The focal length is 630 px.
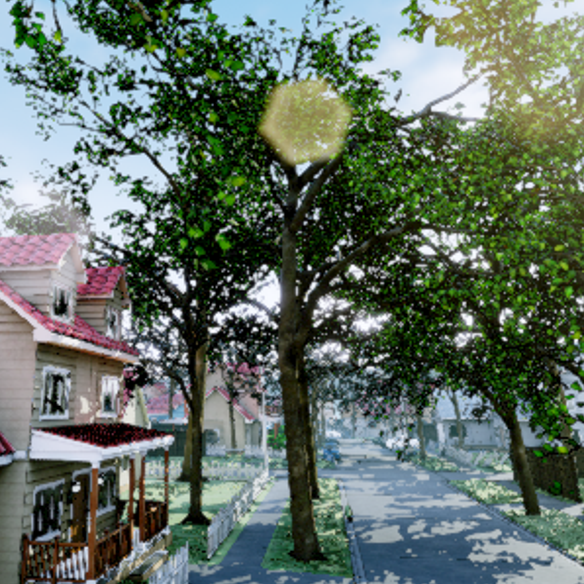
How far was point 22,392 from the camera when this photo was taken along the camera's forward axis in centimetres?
1651

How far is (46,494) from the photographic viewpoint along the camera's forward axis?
1750 cm

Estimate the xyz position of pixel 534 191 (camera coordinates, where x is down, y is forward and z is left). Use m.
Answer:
(-1.86, 11.55, -4.10)

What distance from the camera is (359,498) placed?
125 feet

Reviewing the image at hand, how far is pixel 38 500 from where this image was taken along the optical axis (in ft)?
55.8

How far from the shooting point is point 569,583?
69.1 feet

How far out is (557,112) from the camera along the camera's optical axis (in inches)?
593

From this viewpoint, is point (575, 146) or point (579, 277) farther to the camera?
point (579, 277)

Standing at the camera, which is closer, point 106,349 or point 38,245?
point 38,245

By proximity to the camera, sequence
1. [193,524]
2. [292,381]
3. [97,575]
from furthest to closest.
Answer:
[193,524]
[292,381]
[97,575]

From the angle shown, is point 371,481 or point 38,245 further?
point 371,481

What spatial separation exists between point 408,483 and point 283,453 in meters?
19.8

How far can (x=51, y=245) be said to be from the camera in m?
18.2

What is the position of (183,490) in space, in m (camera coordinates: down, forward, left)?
(10.97, 38.01, 6.52)

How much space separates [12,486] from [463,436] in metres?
71.6

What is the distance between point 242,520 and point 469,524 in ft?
31.7

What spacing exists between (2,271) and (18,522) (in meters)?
6.53

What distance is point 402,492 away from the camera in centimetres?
4116

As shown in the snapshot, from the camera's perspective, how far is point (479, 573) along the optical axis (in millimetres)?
21799

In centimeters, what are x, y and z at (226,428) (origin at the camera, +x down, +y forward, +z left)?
(1349, 6853, 734)

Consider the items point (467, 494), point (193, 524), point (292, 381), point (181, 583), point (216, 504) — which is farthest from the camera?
point (467, 494)

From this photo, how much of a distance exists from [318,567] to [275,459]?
138ft

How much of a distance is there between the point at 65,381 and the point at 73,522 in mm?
4200
